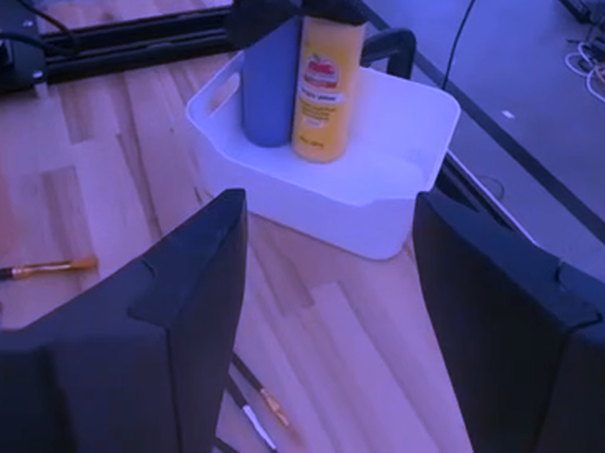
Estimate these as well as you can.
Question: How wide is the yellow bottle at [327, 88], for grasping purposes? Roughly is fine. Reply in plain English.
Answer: That'd be about 0.05 metres.

